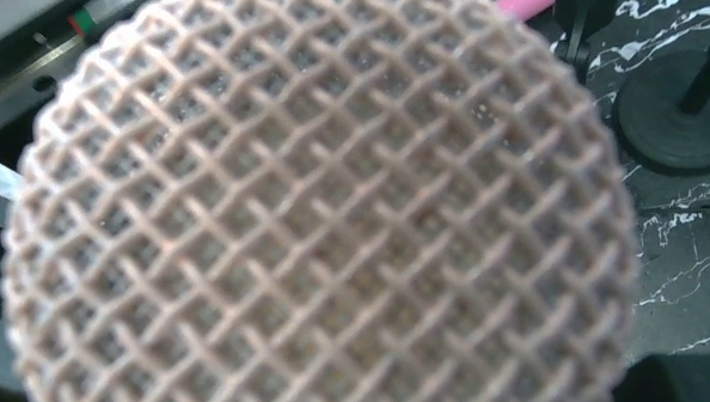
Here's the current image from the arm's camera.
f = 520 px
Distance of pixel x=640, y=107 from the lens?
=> 0.450 m
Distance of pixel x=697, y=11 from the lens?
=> 0.469 m
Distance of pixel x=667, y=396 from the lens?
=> 0.033 m
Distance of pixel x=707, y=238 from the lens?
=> 0.425 m
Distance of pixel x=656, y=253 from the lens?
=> 0.434 m
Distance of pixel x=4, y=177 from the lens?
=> 0.450 m
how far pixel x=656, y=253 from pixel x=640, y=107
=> 0.124 m
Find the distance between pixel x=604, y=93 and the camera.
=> 0.478 m
